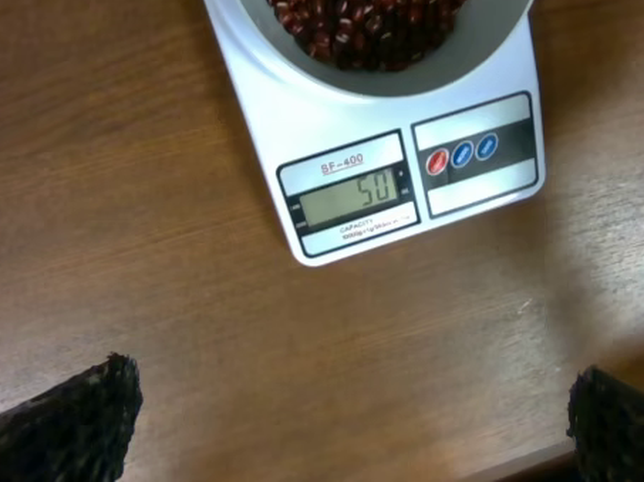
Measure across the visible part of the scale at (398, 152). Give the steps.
Actual size ≈ 15.7 cm
Opposite edges: (247, 118), (541, 113)
Apparent size = √((541 - 247)² + (118 - 113)²) = 294 px
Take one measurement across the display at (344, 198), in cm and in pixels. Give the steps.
Actual size ≈ 5.1 cm
Opposite edges: (304, 211), (394, 183)
Apparent size = √((394 - 304)² + (211 - 183)²) = 94 px
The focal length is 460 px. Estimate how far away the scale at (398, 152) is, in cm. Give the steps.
Depth = focal length × actual size / apparent size = 460 × 15.7 / 294 = 24.6 cm
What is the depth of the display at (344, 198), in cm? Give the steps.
Depth = focal length × actual size / apparent size = 460 × 5.1 / 94 = 25.0 cm
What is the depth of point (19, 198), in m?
0.24
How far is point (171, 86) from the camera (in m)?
0.24
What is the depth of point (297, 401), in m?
0.30
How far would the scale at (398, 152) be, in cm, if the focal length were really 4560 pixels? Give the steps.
Depth = focal length × actual size / apparent size = 4560 × 15.7 / 294 = 243.5 cm
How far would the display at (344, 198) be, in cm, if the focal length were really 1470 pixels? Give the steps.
Depth = focal length × actual size / apparent size = 1470 × 5.1 / 94 = 79.8 cm
